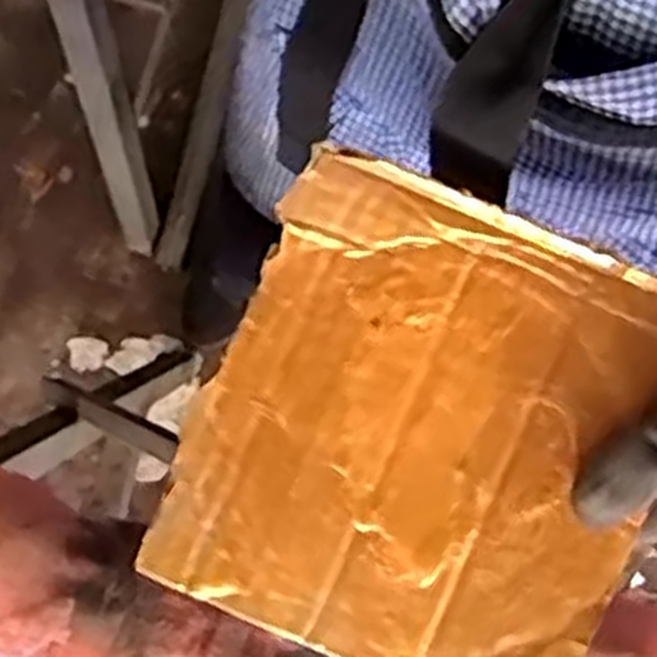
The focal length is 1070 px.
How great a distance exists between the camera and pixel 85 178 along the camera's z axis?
1325 mm

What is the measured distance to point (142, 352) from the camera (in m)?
1.273

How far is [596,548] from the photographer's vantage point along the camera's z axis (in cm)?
35.6

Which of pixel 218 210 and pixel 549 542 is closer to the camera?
pixel 549 542

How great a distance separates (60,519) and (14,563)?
0.033 m

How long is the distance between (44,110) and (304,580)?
1.081 metres

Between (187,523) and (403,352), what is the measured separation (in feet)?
0.308

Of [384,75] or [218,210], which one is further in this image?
[218,210]

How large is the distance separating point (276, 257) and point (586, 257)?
105mm

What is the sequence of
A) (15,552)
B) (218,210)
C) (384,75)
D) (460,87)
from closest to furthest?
(460,87) < (384,75) < (15,552) < (218,210)

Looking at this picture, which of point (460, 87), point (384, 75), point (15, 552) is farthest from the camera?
point (15, 552)

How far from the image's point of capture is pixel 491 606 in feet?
1.198

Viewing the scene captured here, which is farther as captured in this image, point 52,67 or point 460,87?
point 52,67

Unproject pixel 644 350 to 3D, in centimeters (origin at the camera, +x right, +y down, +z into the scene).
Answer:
(10.7, 0.7, 36.0)

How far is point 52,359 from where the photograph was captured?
1.292 meters

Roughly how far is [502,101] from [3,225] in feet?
3.484

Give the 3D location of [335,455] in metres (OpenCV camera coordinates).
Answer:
(0.002, 0.043, 0.363)

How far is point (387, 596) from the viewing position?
36.7cm

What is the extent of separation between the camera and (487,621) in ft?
1.198

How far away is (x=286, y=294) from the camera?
1.201 feet

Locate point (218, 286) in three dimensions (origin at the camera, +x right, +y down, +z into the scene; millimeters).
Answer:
(-130, -50, 1266)

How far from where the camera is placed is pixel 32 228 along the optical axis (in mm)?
1311

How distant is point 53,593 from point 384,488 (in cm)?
23.0
